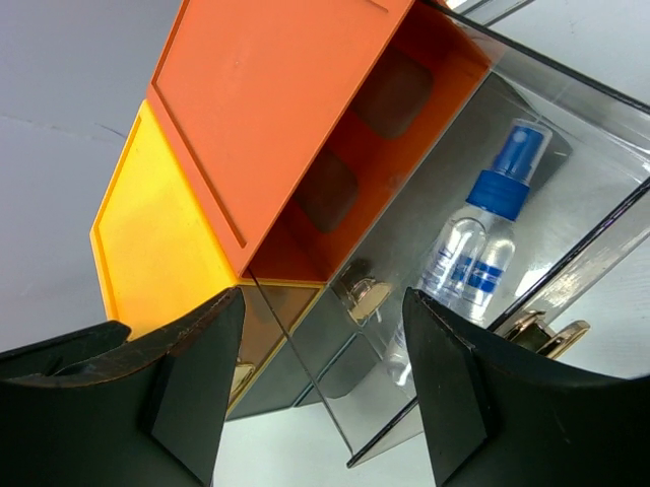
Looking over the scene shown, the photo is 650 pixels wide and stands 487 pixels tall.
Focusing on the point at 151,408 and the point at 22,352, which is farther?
the point at 22,352

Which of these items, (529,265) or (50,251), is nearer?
(529,265)

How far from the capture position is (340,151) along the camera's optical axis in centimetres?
26.6

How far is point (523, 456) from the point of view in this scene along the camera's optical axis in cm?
6.1

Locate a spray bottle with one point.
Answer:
(477, 254)

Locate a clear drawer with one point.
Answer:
(569,172)

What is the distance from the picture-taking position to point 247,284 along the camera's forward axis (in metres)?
0.226

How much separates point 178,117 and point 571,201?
1.039 ft

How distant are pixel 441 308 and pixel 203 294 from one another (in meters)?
0.166

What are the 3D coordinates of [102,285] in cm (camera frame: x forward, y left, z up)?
(36.6, 20.2, -4.0)

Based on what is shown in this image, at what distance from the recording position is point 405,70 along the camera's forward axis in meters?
0.234

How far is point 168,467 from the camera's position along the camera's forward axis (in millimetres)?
82

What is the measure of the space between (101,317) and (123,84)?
340 mm

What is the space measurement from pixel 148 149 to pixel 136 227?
0.218 ft

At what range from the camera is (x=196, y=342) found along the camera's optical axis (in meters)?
0.098

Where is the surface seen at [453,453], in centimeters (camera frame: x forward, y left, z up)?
(9.1, -3.0, -4.9)

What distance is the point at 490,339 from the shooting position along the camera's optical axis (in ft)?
0.304

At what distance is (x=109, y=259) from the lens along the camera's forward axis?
0.375 m

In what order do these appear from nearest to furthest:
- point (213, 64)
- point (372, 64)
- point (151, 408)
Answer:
point (151, 408)
point (372, 64)
point (213, 64)
